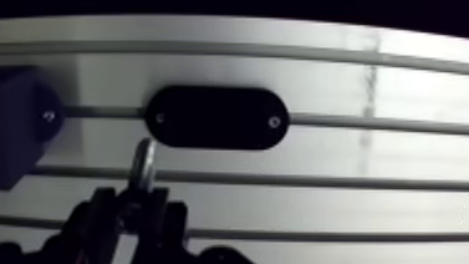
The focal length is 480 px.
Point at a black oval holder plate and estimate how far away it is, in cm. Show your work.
Pixel: (219, 117)
Edges: (144, 115), (289, 120)
Size in pixels = √((289 - 144)² + (120 - 115)²) = 145 px
Actual size ≈ 10.5 cm
Depth = focal length · actual size / size in pixels = 480 · 10.5 / 145 = 34.8 cm
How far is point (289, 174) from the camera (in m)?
0.369
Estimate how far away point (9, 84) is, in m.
0.294
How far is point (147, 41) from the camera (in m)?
0.340
